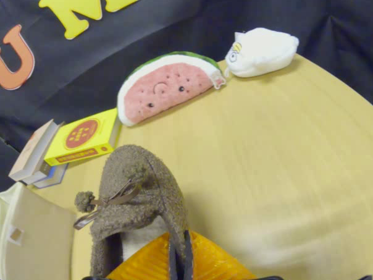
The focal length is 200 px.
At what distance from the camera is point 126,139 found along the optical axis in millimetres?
538

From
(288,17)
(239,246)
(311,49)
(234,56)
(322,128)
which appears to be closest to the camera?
(239,246)

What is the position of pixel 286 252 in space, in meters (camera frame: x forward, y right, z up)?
(0.200, 0.135, -0.173)

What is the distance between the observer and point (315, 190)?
9.74 inches

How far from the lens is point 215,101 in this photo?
50.4 centimetres

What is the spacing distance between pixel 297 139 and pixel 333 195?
0.139m

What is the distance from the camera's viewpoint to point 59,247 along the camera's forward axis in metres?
0.297

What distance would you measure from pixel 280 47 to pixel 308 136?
0.265 meters

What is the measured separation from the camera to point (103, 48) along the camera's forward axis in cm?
64.6

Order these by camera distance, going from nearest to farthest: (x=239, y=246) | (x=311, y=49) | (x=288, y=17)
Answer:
(x=239, y=246) < (x=288, y=17) < (x=311, y=49)

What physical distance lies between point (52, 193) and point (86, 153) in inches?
8.06

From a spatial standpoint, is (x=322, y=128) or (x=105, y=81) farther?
(x=105, y=81)

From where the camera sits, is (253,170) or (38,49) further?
(38,49)

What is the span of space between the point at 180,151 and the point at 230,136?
11.1 centimetres

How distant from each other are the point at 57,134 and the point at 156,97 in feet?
1.365

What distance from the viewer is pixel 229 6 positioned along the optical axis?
0.566 metres

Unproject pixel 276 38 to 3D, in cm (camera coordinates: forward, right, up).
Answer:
(40.0, 22.6, 29.4)

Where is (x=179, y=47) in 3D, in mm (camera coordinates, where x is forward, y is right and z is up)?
(685, -28, 403)

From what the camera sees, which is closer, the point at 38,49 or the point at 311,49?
the point at 38,49

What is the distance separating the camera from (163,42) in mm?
662

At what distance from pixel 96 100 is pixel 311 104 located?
810mm

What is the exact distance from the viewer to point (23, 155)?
0.574 m

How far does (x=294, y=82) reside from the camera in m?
0.435
